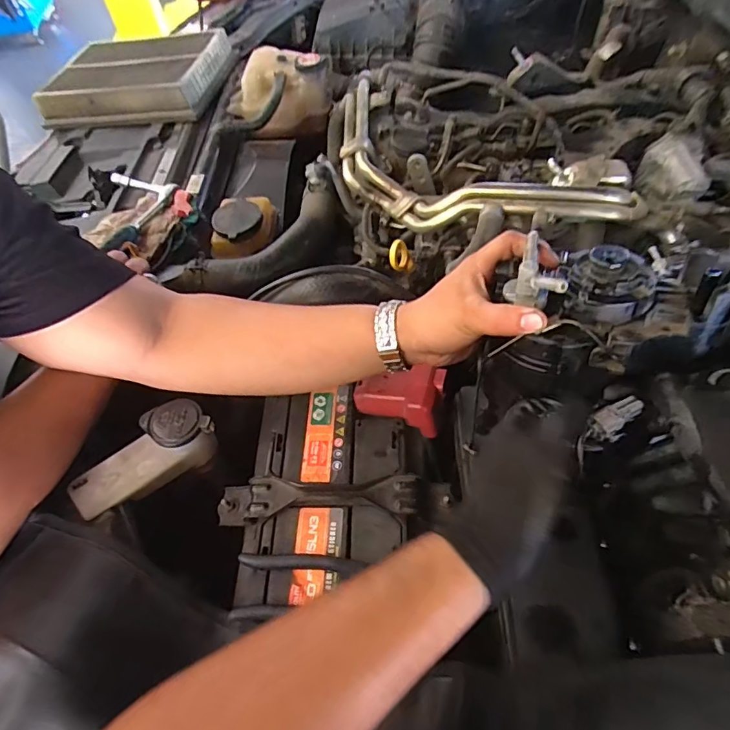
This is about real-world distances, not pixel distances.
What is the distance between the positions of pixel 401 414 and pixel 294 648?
0.268m

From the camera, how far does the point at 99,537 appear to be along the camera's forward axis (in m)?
0.421

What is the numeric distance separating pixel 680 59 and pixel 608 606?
1.015m

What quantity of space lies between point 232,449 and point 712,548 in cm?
50.7

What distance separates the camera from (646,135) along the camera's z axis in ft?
2.165

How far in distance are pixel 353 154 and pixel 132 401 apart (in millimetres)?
429

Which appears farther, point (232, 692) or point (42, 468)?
point (42, 468)

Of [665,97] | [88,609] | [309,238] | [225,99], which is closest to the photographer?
[88,609]

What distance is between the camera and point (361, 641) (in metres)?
0.270

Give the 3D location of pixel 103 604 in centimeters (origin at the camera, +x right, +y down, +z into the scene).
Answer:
(-20.2, 18.5, 37.7)

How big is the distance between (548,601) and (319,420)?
26.2 centimetres

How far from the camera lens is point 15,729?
0.325 meters

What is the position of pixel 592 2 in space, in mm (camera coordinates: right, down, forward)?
(553, -879, 1184)

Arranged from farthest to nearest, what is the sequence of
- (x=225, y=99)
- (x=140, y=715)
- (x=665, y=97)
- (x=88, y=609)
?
(x=225, y=99), (x=665, y=97), (x=88, y=609), (x=140, y=715)

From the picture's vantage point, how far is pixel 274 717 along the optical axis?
0.244 meters

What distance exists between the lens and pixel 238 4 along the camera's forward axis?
118.5 centimetres

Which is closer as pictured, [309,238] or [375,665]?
[375,665]

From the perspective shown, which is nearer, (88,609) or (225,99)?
(88,609)

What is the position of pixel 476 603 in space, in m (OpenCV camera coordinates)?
(0.068, 0.146, 0.299)

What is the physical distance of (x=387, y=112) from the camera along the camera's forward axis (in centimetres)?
77.4

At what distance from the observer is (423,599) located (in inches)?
11.09

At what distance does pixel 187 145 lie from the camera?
2.798 feet

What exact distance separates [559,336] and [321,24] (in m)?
1.048
